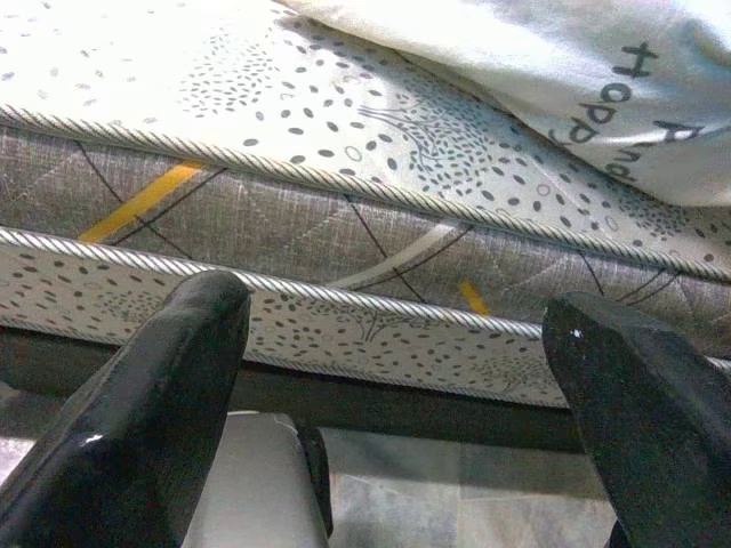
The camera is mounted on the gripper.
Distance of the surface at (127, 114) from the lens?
23.3 cm
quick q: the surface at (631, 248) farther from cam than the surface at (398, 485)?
no
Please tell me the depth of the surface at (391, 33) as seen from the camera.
28.9 cm
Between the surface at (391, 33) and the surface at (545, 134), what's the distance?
11.4 cm
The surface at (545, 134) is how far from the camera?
28.9 cm
